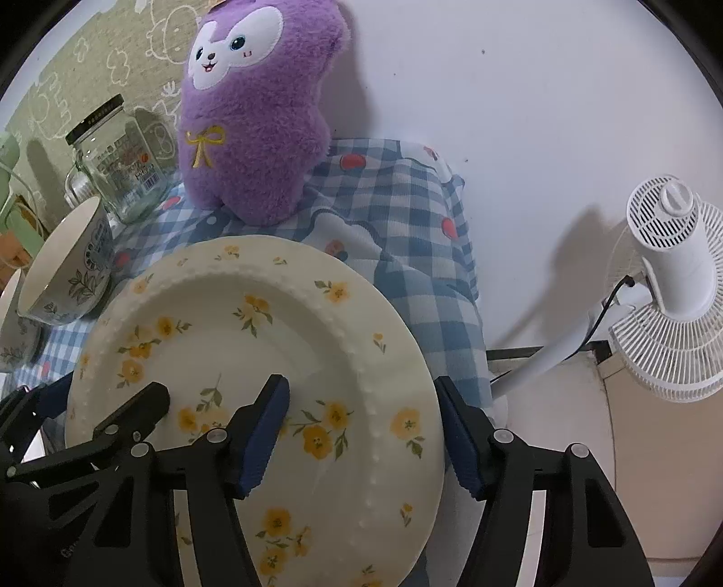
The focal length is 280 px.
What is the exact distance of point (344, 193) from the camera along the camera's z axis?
20.0cm

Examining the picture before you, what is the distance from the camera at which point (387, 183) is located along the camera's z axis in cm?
20.3

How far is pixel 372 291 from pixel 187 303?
10.3cm

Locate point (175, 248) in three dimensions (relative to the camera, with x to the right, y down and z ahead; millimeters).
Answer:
(-146, -49, 183)

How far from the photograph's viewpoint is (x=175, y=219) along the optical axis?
0.686 ft

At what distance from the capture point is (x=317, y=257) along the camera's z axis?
0.128 m

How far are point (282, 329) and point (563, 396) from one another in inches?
41.23

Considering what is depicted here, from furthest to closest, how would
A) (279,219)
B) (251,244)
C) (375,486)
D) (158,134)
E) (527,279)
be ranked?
(527,279) > (158,134) > (279,219) > (251,244) > (375,486)

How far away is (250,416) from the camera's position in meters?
0.085

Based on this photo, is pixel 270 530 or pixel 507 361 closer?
pixel 270 530

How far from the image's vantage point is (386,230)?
17.4cm

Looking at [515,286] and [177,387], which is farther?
[515,286]

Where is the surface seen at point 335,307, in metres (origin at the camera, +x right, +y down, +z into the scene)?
(-0.010, -0.001, 0.117)

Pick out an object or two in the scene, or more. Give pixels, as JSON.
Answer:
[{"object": "white fan", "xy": [668, 288]}]

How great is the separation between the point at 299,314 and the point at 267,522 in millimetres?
97

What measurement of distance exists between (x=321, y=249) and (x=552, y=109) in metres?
0.294

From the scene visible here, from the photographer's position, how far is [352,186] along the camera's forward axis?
0.205m

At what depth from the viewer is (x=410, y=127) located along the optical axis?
0.238 meters
